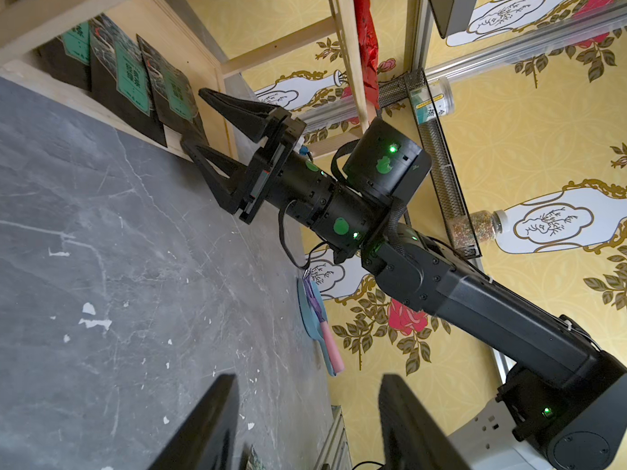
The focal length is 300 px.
camera to pixel 280,392 distance pls
Use cm. Leave out the unit.
46.5
Camera distance of pixel 348,171 in cm? Leave out the unit.
29.6
What's the distance from my viewpoint to pixel 190,278 in cm? Leave out the unit.
31.3
What depth does the camera see pixel 37,126 at in cm? Leave out the unit.
19.0
So how far is pixel 348,171 from pixel 391,171 in cm? Leave out the unit.
4.1
the camera and pixel 146,44 more than 20 cm apart? Answer yes or no.
yes
